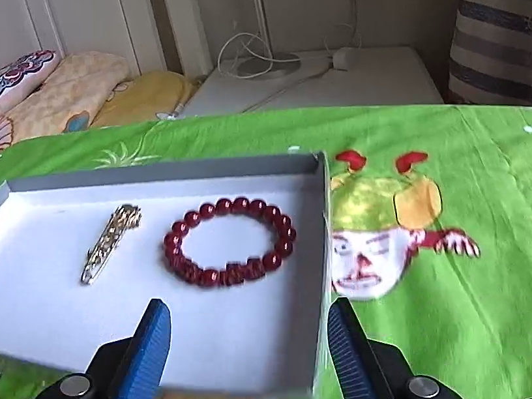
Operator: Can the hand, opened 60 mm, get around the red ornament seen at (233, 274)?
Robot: no
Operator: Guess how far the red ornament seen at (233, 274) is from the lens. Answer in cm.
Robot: From where the picture was taken, the red ornament seen at (233, 274) is about 22.3 cm away.
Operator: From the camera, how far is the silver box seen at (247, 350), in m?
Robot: The range from the camera to the silver box seen at (247, 350) is 0.192 m.
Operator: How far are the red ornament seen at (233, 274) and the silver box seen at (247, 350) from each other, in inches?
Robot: Taking depth into account, the red ornament seen at (233, 274) and the silver box seen at (247, 350) are 1.8 in apart.
